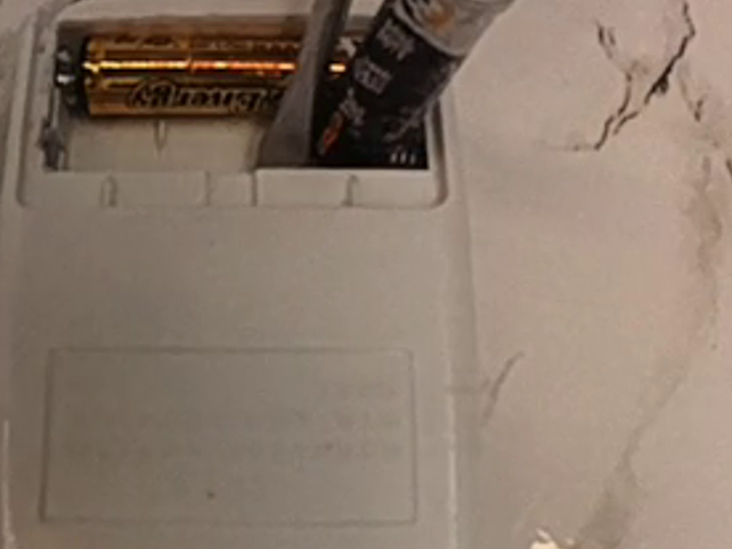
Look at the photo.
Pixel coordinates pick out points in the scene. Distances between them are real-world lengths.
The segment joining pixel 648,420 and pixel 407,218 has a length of 4.0 centimeters.
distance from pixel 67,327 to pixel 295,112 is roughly 3.7 centimeters
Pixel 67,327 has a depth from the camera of 8.9 centimeters.
